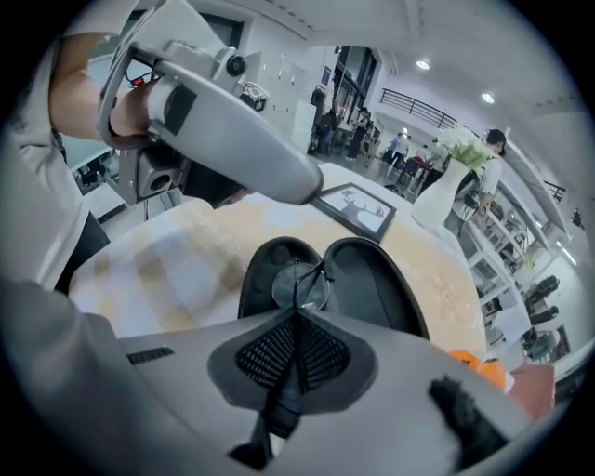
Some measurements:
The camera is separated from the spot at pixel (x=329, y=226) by 22.0 centimeters.
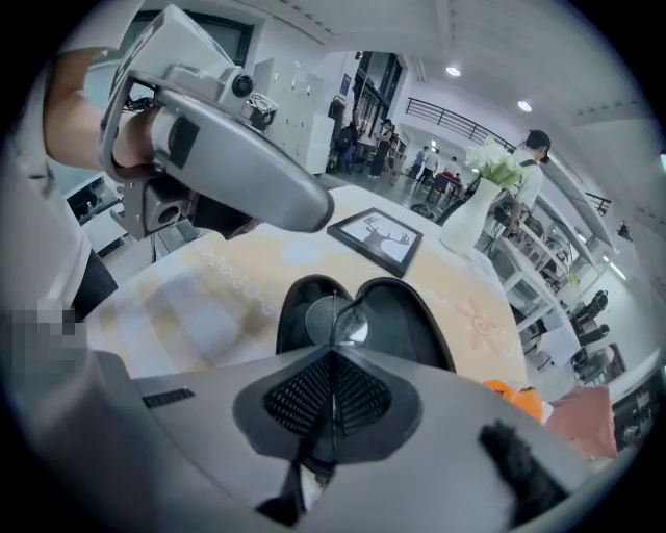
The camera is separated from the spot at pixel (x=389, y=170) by 316.2 centimeters.
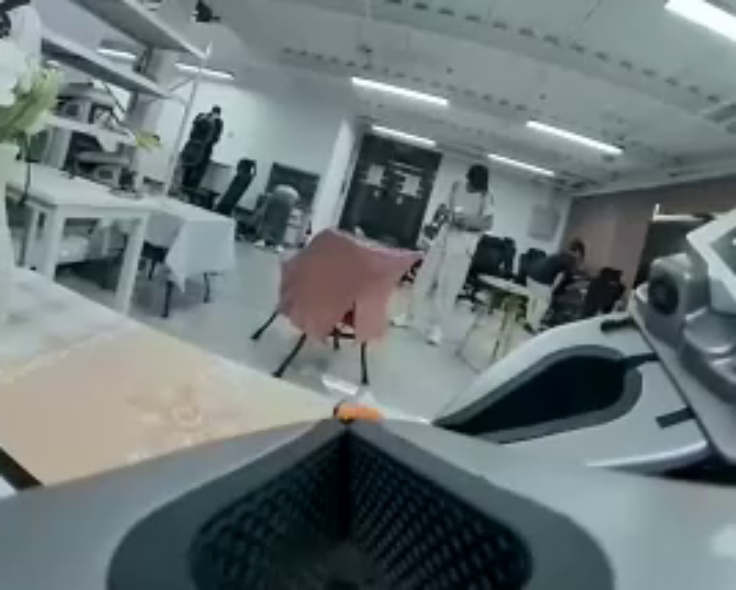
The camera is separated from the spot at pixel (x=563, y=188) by 421.7 centimeters.
